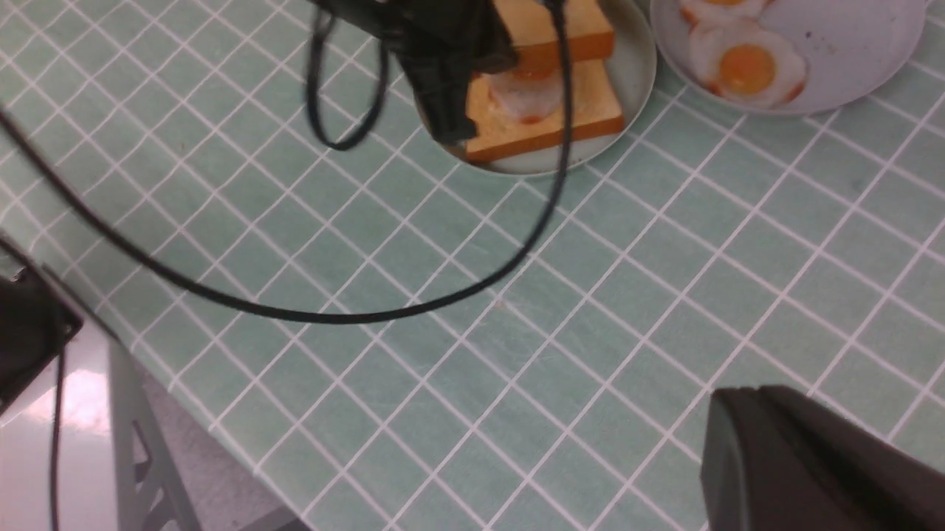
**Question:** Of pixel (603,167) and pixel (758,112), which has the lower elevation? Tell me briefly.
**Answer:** The one that's lower is pixel (603,167).

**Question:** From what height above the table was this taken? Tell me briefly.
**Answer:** The camera is 444 mm above the table.

